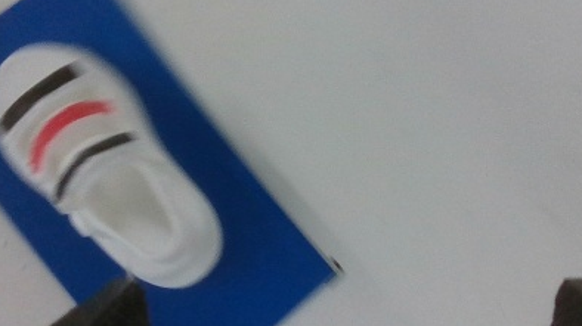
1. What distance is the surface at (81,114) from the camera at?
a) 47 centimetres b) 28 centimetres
b) 28 centimetres
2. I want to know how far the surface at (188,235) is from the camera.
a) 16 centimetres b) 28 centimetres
b) 28 centimetres
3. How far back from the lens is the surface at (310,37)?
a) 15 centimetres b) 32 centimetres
b) 32 centimetres
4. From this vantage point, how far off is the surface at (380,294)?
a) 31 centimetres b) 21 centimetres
a) 31 centimetres
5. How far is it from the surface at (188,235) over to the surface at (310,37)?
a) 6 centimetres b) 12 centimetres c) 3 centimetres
b) 12 centimetres
